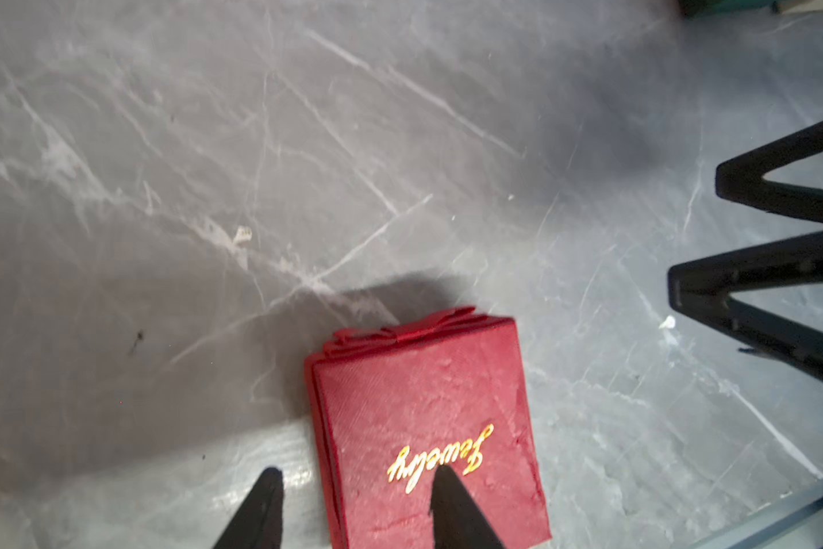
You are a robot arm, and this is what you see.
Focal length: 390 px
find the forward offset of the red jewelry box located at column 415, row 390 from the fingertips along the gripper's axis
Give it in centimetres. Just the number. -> 4.6
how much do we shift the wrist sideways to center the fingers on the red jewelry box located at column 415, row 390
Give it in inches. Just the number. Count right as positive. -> 0.8
